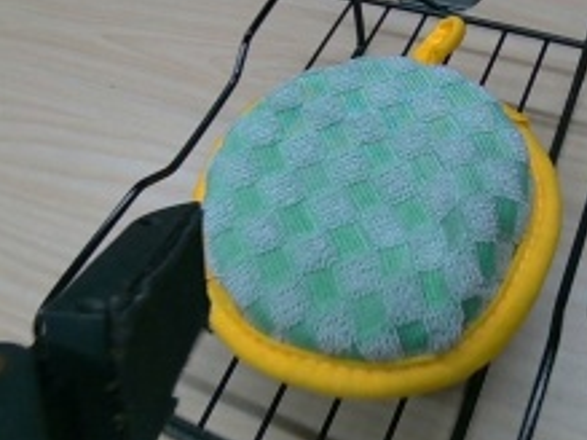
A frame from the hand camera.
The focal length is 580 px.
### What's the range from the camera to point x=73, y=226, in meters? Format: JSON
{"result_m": 0.277}

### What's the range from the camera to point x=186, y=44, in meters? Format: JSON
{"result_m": 0.326}

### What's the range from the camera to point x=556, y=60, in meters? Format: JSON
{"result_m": 0.269}

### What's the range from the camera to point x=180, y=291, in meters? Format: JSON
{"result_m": 0.087}

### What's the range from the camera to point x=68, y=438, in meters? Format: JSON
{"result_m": 0.072}

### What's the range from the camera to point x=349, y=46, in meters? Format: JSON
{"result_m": 0.299}

